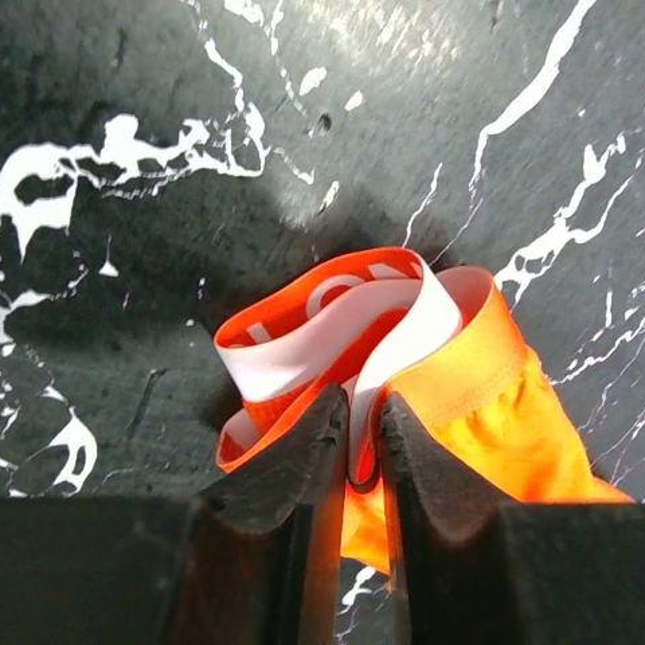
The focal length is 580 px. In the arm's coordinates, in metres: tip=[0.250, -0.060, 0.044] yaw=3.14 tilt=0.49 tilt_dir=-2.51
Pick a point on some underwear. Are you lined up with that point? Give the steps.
Underwear: at (379, 328)
Spot straight below the gripper: (361, 397)
Error right in the picture: about 0.008 m
Error up in the picture: about 0.016 m
Picture right, in the arm's axes = (cos(yaw), sin(yaw)) = (cos(3.14), sin(3.14)) = (-1.000, 0.002)
Picture up, in the arm's axes = (-sin(yaw), cos(yaw)) = (-0.002, -1.000)
Move = error right * picture right + error up * picture up = 0.008 * (-1.000, 0.002) + 0.016 * (-0.002, -1.000) = (-0.008, -0.016) m
New position = tip + move = (0.250, -0.060) + (-0.008, -0.016) = (0.242, -0.076) m
Length of the move = sqrt((-0.008)^2 + (-0.016)^2) = 0.018 m
Lined up (within 0.02 m)? 0.018 < 0.02, so yes
